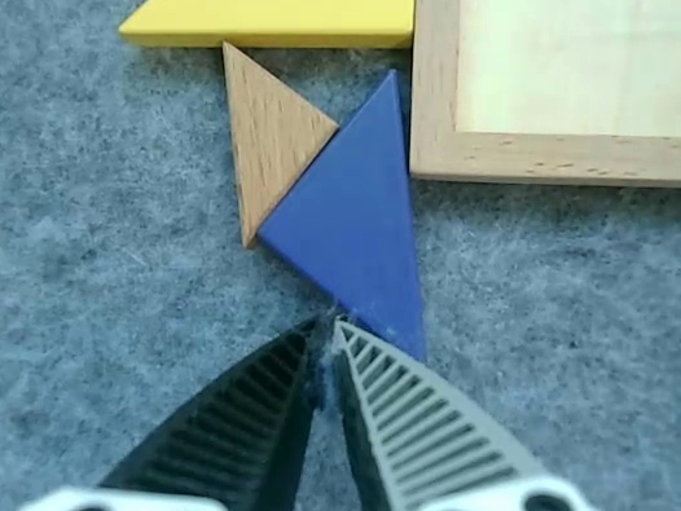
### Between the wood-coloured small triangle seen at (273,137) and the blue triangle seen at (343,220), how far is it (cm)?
The distance is about 2.4 centimeters.

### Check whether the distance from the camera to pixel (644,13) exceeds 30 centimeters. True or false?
False.

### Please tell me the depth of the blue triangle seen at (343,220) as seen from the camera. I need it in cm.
Close to 12.7 centimeters.

